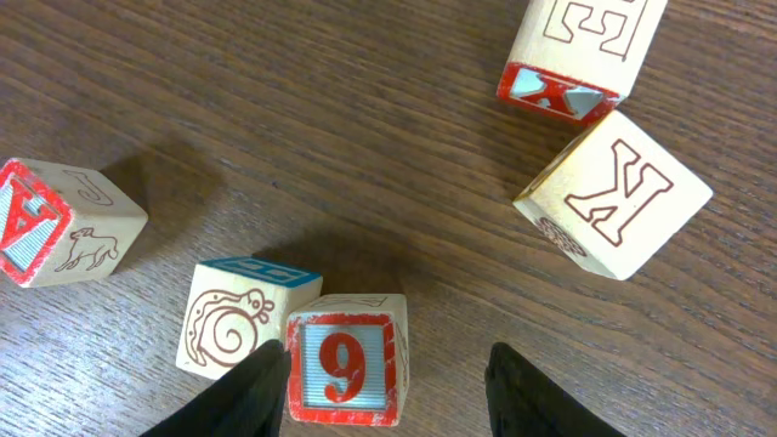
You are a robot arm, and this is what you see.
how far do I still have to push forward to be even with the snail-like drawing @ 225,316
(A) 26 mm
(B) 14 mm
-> (B)
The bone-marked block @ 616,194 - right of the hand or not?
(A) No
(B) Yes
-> (B)
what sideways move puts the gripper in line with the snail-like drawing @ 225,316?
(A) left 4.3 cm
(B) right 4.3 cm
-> (A)
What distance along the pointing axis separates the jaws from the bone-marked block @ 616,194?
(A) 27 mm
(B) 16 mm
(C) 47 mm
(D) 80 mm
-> (B)
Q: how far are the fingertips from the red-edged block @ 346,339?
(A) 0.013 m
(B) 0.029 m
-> (A)
